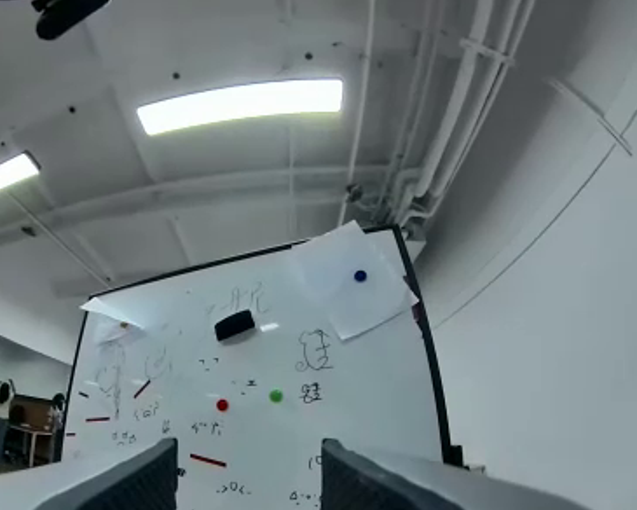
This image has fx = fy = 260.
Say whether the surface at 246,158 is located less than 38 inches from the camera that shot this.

nope

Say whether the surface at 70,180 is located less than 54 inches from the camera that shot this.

nope

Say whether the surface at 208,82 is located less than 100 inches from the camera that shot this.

yep

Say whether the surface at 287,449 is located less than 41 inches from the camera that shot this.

yep

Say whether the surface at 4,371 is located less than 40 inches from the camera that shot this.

nope

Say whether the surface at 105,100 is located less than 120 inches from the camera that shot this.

yep

